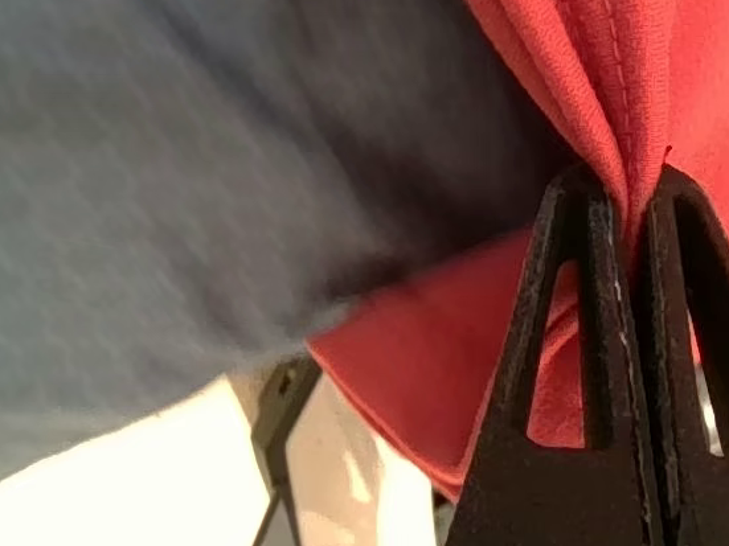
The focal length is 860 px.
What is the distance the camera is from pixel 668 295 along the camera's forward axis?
0.100m

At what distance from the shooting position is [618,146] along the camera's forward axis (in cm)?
11.8

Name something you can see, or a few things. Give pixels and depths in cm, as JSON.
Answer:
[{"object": "stitched hem", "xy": [614, 52], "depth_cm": 11.4}]

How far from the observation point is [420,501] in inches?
21.88

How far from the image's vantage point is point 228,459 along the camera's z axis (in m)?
0.731

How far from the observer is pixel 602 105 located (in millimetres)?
118

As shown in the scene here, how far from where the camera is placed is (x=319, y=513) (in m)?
0.552
